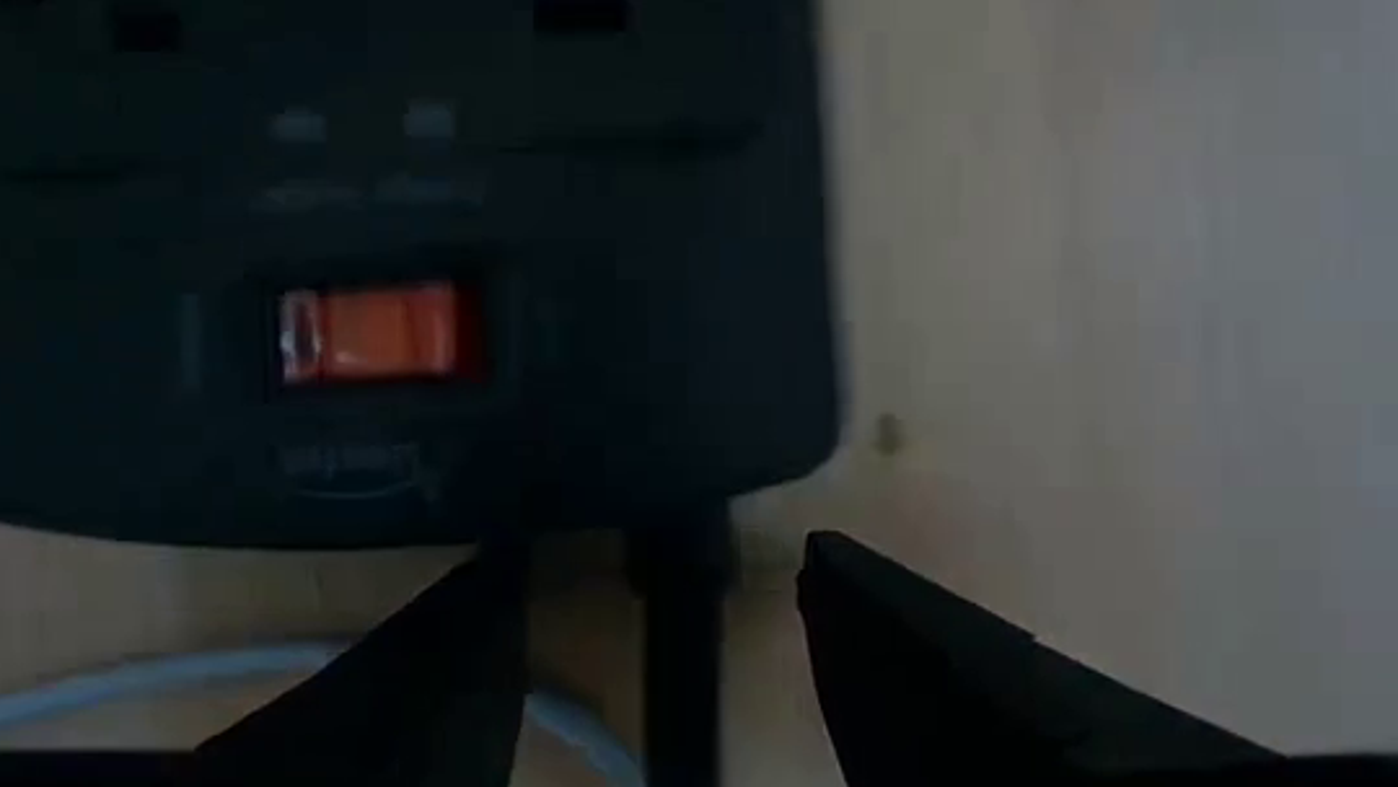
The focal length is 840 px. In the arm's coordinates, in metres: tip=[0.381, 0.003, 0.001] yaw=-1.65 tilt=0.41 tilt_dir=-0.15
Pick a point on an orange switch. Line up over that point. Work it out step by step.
Orange switch: at (366, 337)
Where the gripper would land: (659, 563)
Gap right in the picture ≈ -0.032 m
Gap up in the picture ≈ 0.026 m
Picture right, in the arm's axes = (cos(yaw), sin(yaw)) = (cos(-1.65), sin(-1.65)) = (-0.079, -0.997)
Picture up, in the arm's axes = (-sin(yaw), cos(yaw)) = (0.997, -0.079)
Move = gap right * picture right + gap up * picture up = -0.032 * (-0.079, -0.997) + 0.026 * (0.997, -0.079) = (0.028, 0.030) m
New position = tip + move = (0.381, 0.003) + (0.028, 0.030) = (0.409, 0.033) m
Distance to move = sqrt(0.028^2 + 0.030^2) = 0.041 m
Lined up already (within 0.02 m)? 0.041 >= 0.02, so no
